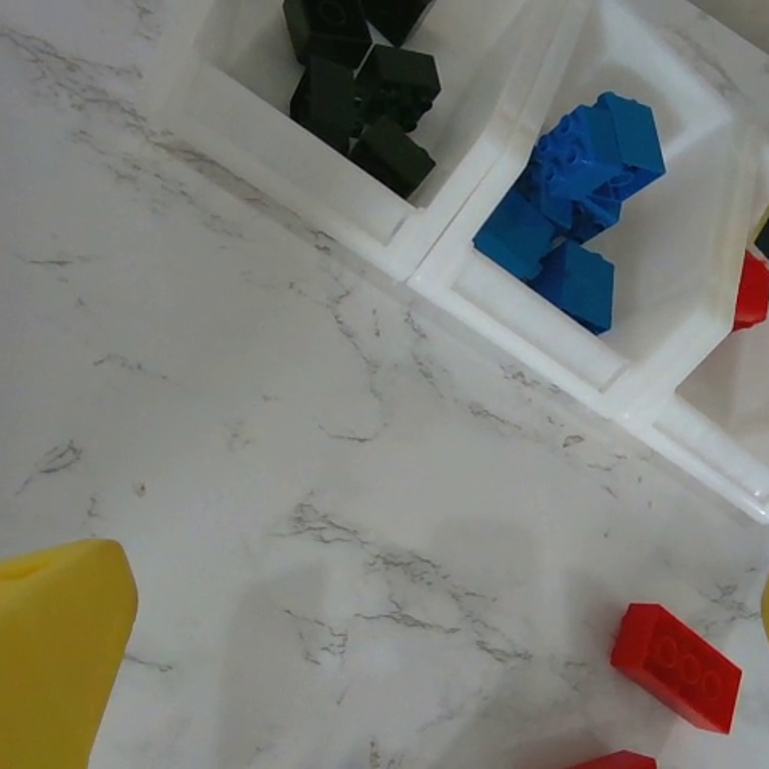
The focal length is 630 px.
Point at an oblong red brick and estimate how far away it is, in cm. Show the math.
Pixel: (676, 664)
Edges: (621, 625), (735, 707)
Size in the image = √((735 − 621)² + (707 − 625)²) = 140 px
Real size ≈ 6.6 cm
Distance = focal length × real size / size in the image = 630 × 6.6 / 140 = 29.7 cm
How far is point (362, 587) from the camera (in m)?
0.248
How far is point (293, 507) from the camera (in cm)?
24.3
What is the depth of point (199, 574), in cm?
21.9
